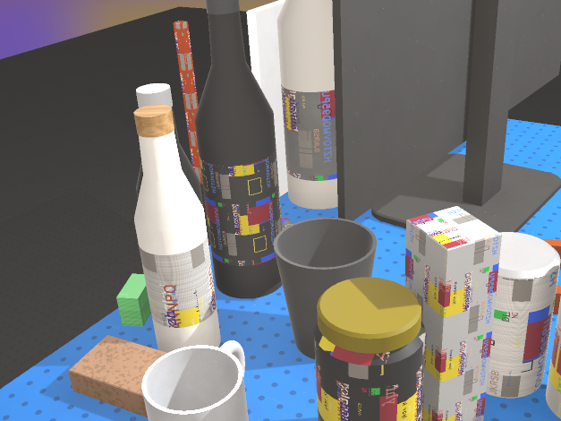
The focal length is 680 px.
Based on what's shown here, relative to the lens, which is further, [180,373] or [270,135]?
[270,135]

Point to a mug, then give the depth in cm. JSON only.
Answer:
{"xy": [198, 389], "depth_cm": 52.4}

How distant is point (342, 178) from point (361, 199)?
4.2 centimetres

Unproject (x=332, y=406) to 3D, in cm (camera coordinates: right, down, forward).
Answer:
(3.4, 12.7, 44.0)

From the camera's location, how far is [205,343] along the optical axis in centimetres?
61.3

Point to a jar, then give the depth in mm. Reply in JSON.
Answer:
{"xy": [369, 362], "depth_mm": 410}

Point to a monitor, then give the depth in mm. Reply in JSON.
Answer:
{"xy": [439, 99], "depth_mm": 726}

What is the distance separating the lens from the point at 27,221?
268.3cm

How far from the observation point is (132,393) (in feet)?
1.800

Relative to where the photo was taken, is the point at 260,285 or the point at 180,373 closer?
the point at 180,373

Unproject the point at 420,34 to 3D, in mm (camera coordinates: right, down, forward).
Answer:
(135, -170, 659)

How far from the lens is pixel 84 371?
57.5 cm

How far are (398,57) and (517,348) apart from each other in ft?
0.930

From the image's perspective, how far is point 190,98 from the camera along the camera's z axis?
2.712 m

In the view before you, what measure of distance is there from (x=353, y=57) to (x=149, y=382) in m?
0.314

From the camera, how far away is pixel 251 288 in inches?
27.34

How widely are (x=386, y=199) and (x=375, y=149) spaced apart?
8.72 inches

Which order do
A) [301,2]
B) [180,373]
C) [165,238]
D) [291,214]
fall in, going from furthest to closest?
[291,214] → [301,2] → [165,238] → [180,373]

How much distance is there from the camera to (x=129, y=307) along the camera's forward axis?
0.660 metres

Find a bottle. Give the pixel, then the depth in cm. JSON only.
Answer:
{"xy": [173, 240], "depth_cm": 55.6}

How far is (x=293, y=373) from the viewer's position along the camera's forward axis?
0.593 m
